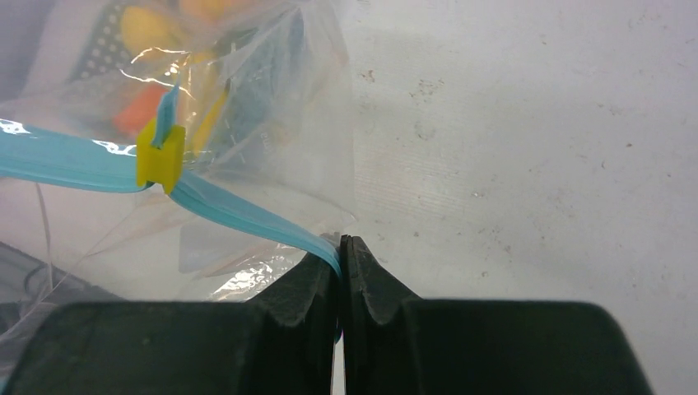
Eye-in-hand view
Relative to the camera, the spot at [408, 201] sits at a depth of 38.3 centimetres.
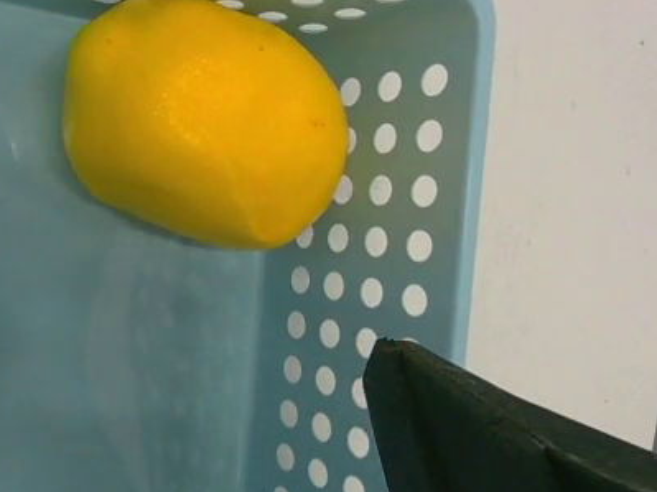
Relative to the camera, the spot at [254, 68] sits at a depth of 17.1 centimetres.
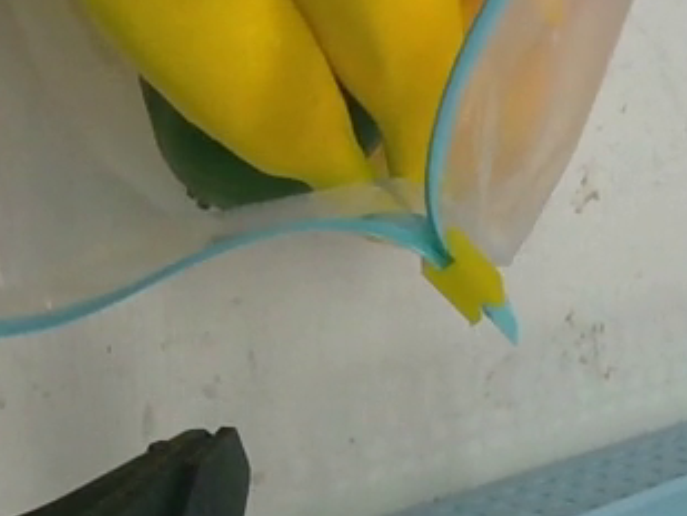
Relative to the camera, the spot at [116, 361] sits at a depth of 33.8 centimetres.
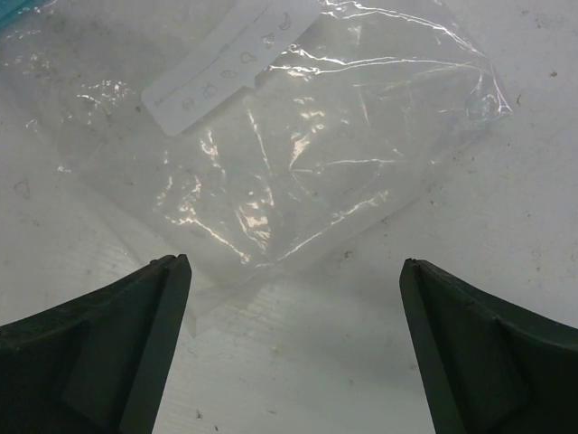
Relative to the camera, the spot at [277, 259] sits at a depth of 26.5 centimetres.
